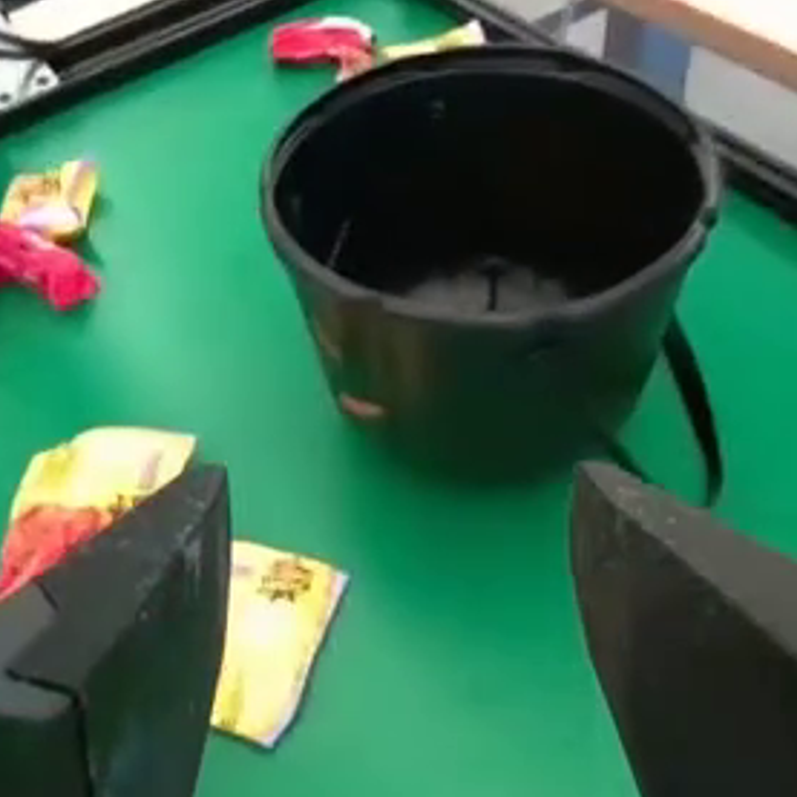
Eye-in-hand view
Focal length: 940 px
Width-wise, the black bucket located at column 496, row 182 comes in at 17 cm.
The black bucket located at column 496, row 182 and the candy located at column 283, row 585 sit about 22 cm from each other.
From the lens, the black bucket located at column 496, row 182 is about 46 cm away.
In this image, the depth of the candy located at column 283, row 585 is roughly 40 cm.
